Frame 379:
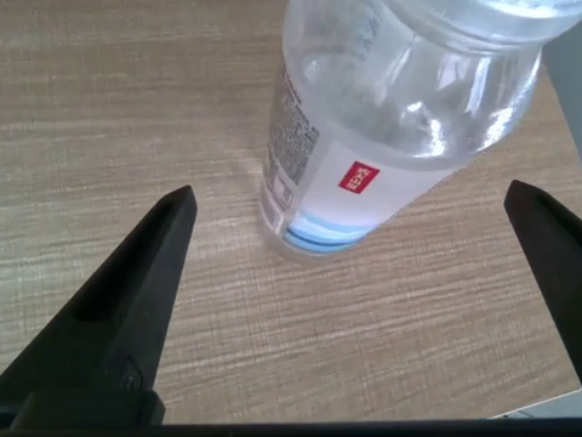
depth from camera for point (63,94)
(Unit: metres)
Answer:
0.230
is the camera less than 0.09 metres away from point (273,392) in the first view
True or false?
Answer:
false
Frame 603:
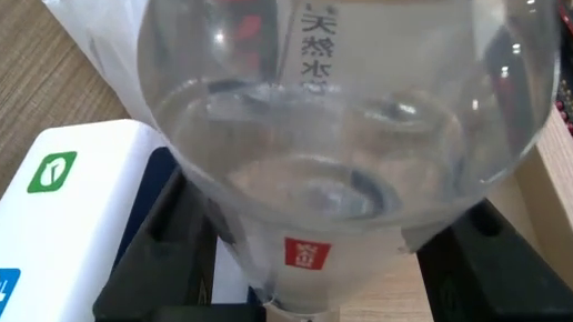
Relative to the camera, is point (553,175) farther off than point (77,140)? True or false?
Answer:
true
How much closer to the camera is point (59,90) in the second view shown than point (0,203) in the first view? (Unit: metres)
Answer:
0.037
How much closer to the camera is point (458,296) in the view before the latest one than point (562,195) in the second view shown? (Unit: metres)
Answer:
0.050
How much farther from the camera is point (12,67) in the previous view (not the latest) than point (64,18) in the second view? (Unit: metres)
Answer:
0.062
